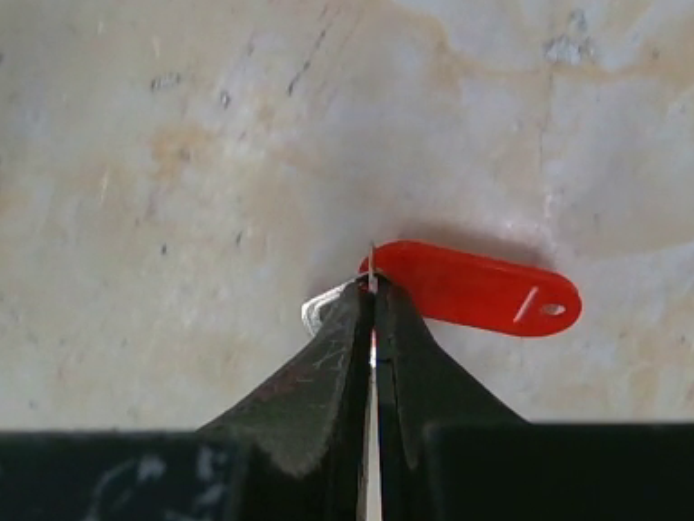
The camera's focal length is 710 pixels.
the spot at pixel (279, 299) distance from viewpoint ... 162 millimetres.
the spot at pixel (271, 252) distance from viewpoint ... 159 millimetres.
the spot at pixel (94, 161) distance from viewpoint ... 155 millimetres.
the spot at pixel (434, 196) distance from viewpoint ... 155 millimetres.
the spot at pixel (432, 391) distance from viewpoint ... 86 millimetres.
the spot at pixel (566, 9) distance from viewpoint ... 145 millimetres.
